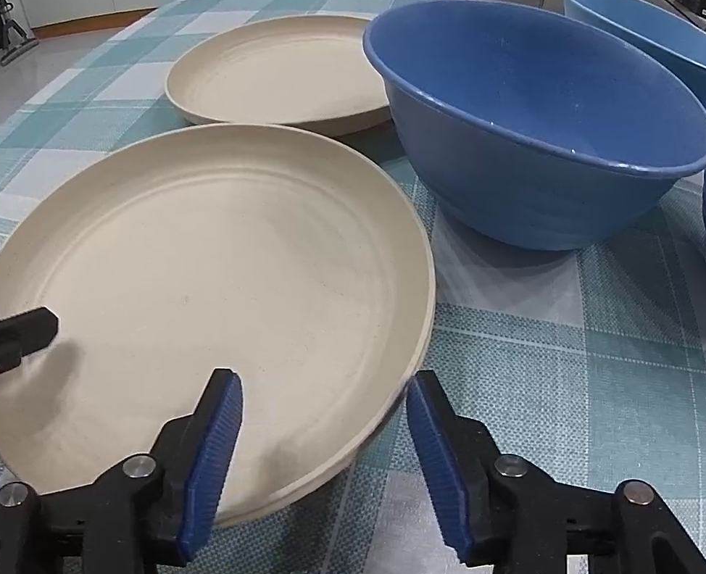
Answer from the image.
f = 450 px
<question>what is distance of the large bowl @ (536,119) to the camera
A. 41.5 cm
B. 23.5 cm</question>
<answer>B</answer>
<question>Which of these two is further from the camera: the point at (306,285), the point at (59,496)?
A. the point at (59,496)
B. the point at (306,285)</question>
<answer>B</answer>
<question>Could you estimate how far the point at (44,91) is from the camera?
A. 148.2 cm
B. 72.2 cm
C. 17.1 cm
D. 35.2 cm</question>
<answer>D</answer>
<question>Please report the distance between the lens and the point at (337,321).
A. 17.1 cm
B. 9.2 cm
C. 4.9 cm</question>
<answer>A</answer>
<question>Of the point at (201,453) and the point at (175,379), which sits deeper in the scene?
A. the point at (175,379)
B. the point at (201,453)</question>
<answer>A</answer>
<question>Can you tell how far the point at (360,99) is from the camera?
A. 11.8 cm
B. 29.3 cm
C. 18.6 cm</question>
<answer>B</answer>
